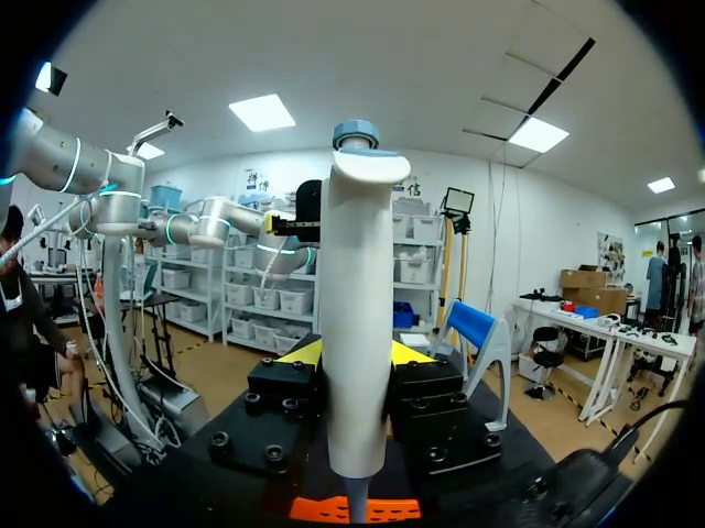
Where along the depth axis is the point at (196, 180), counting from the camera? Round it. That's 10 feet.
Estimate the distance that separates the point at (491, 307) and the point at (196, 180). Round it. About 16 feet apart.
Say which is nearer to the lens: the white pipette at (355, 275) or the point at (433, 176). It looks like the white pipette at (355, 275) is nearer.
Please report the distance between the lens and the point at (415, 95). Round it. Its depth is about 6 feet.
